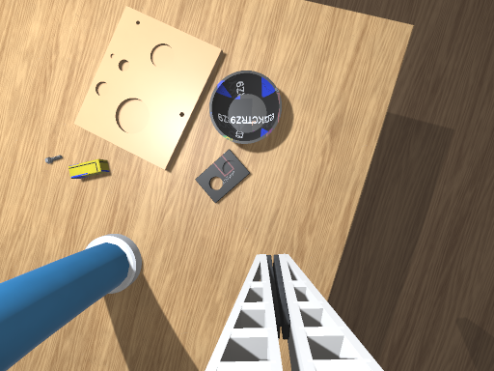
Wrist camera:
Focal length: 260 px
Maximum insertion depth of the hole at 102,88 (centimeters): 0.6
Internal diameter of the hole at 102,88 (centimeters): 2.2
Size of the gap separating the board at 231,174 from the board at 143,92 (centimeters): 4.6
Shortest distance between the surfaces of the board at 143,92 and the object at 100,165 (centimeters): 2.9
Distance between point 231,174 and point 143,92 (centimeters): 18.3
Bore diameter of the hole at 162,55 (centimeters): 3.7
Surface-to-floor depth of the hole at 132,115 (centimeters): 0.7
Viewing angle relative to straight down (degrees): 6
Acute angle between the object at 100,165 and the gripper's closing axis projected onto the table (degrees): 11
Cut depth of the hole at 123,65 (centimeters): 0.8
